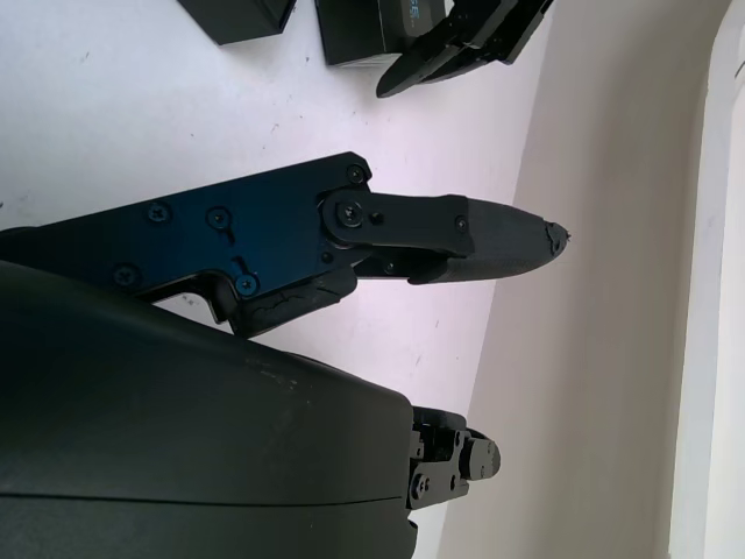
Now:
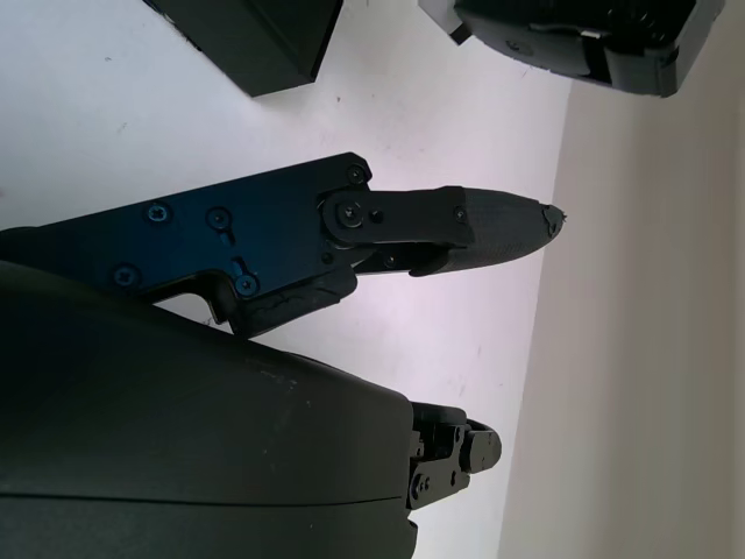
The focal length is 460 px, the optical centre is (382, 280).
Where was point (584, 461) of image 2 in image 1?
[531, 439]
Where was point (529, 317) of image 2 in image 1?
[487, 300]
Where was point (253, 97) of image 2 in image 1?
[220, 45]
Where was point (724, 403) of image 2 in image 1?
[661, 386]
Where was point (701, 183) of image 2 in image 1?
[655, 179]
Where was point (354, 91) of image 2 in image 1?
[324, 54]
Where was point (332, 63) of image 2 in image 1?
[303, 23]
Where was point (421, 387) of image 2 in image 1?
[378, 356]
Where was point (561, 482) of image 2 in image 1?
[509, 458]
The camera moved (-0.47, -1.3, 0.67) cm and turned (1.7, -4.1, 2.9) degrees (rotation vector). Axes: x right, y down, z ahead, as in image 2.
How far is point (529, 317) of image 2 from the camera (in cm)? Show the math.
Match in image 1: (487, 300)
Lens distortion: small
Corrected for the turn = (487, 300) rotated by (-1.7, 4.1, -2.9) degrees = (524, 308)
Shift in y = 308 - 317 = -9 px, too small to triangulate
Depth by eye ~ 62.7 cm
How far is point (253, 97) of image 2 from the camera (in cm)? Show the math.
Match in image 1: (220, 45)
Lens distortion: small
Corrected for the turn = (220, 45) rotated by (-1.7, 4.1, -2.9) degrees = (247, 74)
Shift in y = 74 - 97 = -23 px
Pixels from centre = 74 - 280 = -206 px
Depth = (focal length * move down - pixels from centre * move ahead) / shift = (460 * (-1.3) - (-206) * 0.67) / (-23) = (-598 - (-138.02)) / (-23) = -459.98 / (-23) = 20.0 cm
